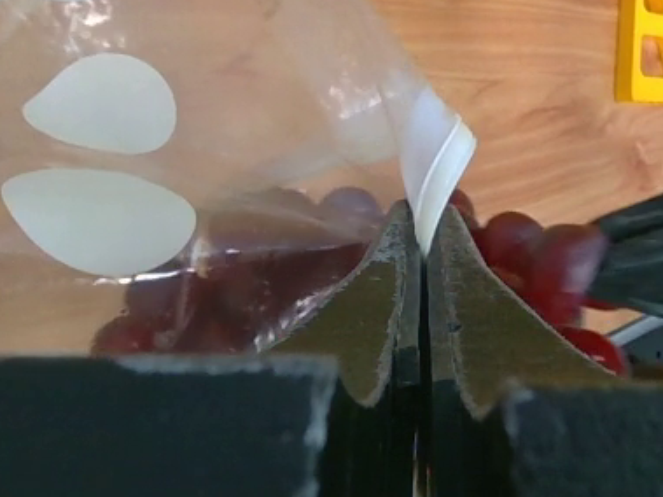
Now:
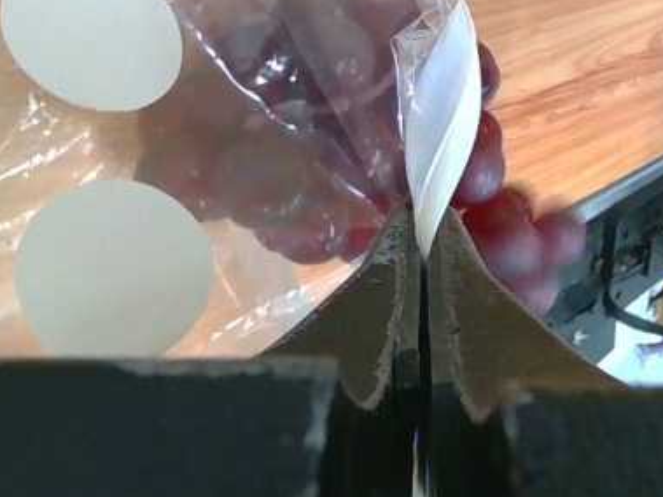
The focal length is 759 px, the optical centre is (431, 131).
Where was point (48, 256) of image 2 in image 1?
out of view
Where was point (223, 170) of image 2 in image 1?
hidden
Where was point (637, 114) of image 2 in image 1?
hidden
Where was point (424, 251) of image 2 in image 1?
on the gripper
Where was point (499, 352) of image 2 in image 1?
on the gripper
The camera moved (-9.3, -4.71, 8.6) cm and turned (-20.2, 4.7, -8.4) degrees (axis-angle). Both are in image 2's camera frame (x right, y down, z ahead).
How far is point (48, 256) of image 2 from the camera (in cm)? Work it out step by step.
Match in image 1: out of view, so can't triangulate
Estimated depth: about 18.8 cm
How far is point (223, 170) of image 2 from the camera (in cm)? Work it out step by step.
Match in image 1: hidden, so can't triangulate
Estimated depth: about 21.1 cm
